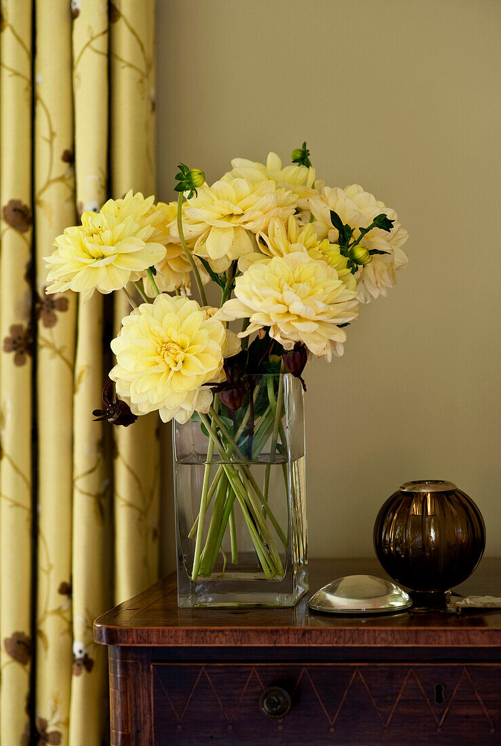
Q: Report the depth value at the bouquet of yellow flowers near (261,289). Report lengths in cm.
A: 90.9 centimeters
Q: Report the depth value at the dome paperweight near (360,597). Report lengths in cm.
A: 98.1 centimeters
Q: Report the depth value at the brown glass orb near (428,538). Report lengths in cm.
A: 101.3 centimeters
